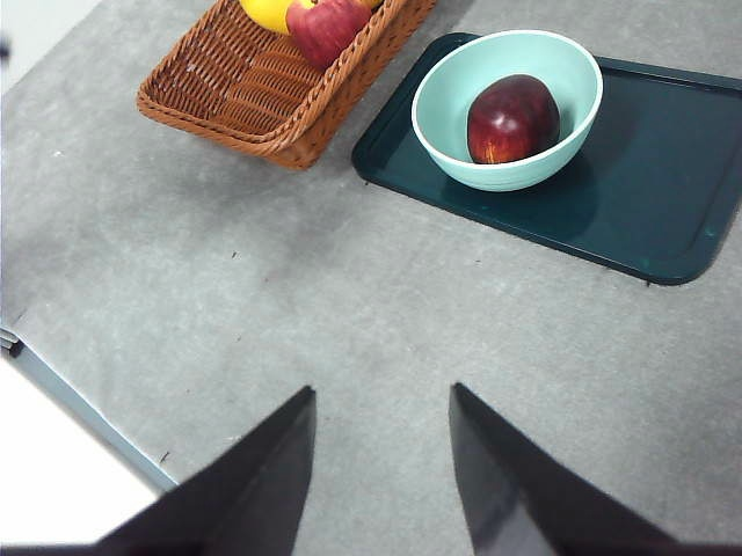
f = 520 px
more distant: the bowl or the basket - the basket
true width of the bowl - 11.7 cm
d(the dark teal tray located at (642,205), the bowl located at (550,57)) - 11.8 cm
